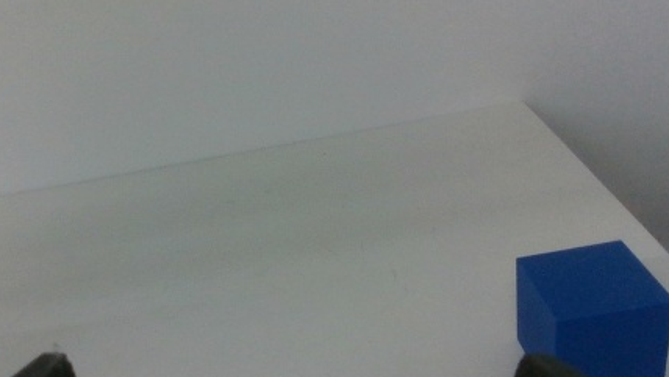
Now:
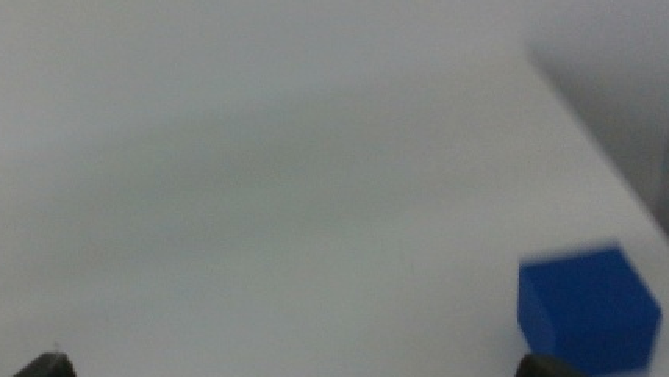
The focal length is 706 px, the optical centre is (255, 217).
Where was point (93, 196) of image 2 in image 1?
[81, 230]
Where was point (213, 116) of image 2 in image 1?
[210, 162]
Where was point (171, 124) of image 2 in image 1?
[167, 169]
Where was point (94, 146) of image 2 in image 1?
[89, 188]
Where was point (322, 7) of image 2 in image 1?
[322, 60]
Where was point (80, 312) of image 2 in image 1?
[52, 332]
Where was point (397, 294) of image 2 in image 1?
[389, 313]
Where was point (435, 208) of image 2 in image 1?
[431, 236]
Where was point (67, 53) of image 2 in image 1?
[71, 100]
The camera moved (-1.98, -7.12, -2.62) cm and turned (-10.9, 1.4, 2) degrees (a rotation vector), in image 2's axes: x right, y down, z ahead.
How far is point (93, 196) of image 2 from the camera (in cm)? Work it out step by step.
Same point in image 1: (81, 230)
Lens distortion: small
Without the rotation = (81, 230) rotated by (10.9, -1.4, -2) degrees = (58, 101)
Shift in y = 101 - 196 = -95 px
Pixels from centre = 101 - 217 = -116 px
Depth = (focal length * move down - pixels from centre * move ahead) / shift = (706 * (-7.12) - (-116) * (-2.62)) / (-95) = (-5026.72 - 303.92) / (-95) = -5330.64 / (-95) = 56.1 cm
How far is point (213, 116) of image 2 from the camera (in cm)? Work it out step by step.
Same point in image 1: (210, 162)
Lens distortion: small
Without the rotation = (210, 162) rotated by (10.9, -1.4, -2) degrees = (186, 25)
Shift in y = 25 - 116 = -91 px
Pixels from centre = 25 - 217 = -192 px
Depth = (focal length * move down - pixels from centre * move ahead) / shift = (706 * (-7.12) - (-192) * (-2.62)) / (-91) = (-5026.72 - 503.04) / (-91) = -5529.76 / (-91) = 60.8 cm
